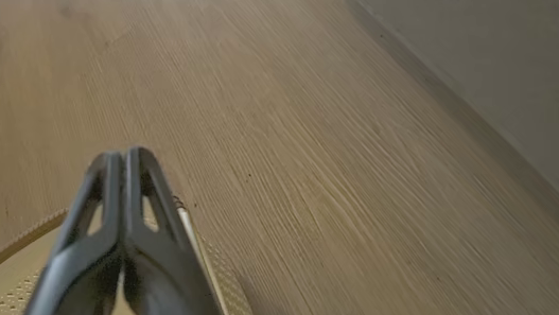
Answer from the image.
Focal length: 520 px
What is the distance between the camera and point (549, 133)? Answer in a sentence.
Point (549, 133) lies at roughly 32.8 cm from the camera.
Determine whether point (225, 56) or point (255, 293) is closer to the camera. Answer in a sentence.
Of point (225, 56) and point (255, 293), the one in front from the camera's view is point (255, 293).
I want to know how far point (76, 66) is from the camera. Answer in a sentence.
The distance between the lens and point (76, 66) is 77.0 cm.
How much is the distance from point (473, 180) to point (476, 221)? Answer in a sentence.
The real-world distance between point (473, 180) and point (476, 221) is approximately 3.4 cm.
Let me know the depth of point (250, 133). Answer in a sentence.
The distance from the camera to point (250, 133) comes out to 60.8 cm.
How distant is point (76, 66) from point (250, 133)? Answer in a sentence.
The distance from point (250, 133) to point (76, 66) is 33.9 cm.
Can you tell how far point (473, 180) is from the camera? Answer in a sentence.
As far as I can tell, point (473, 180) is 51.2 cm from the camera.
